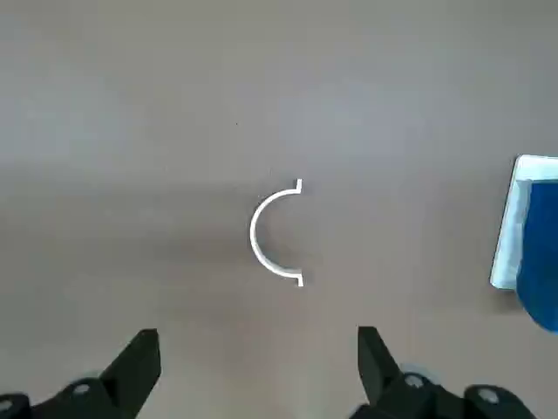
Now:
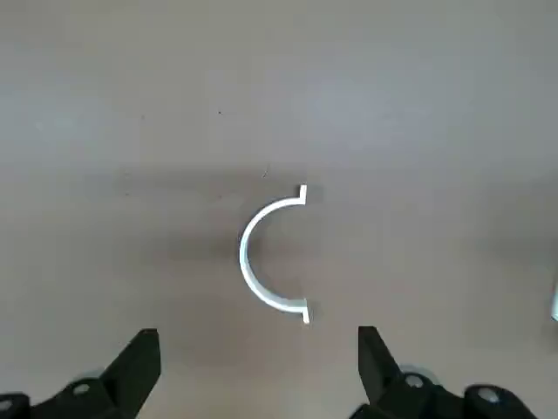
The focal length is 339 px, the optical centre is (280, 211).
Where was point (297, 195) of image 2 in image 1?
[295, 187]
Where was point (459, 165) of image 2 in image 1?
[415, 165]
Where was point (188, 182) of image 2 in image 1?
[212, 177]
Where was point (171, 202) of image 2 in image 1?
[198, 192]
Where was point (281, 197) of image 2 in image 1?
[282, 189]
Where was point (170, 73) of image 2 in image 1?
[200, 97]
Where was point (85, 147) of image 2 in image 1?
[134, 151]
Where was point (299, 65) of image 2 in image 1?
[295, 91]
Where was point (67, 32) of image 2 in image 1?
[125, 67]
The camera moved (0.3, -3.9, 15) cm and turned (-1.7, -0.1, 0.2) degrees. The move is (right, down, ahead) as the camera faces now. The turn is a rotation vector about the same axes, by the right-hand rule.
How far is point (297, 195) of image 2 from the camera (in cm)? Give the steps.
Same point in image 1: (295, 187)
Lens distortion: small
Without the rotation = (295, 187) rotated by (1.7, 0.1, -0.2) degrees = (296, 177)
Parallax in y = 177 - 195 = -18 px
Pixels from centre = 177 - 211 = -34 px
Depth = (focal length * move down - pixels from centre * move ahead) / parallax = (339 * (-3.9) - (-34) * 15) / (-18) = (-1322.1 - (-510)) / (-18) = -812.1 / (-18) = 45.1 cm
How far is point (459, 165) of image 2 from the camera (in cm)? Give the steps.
Same point in image 1: (415, 165)
Lens distortion: small
Without the rotation = (415, 165) rotated by (1.7, 0.1, -0.2) degrees = (416, 154)
Parallax in x = 416 - 459 = -43 px
Pixels from centre = 416 - 280 = 136 px
Depth = (focal length * move right - pixels from centre * move ahead) / parallax = (339 * 0.3 - 136 * 15) / (-43) = (101.7 - 2040) / (-43) = -1938.3 / (-43) = 45.1 cm
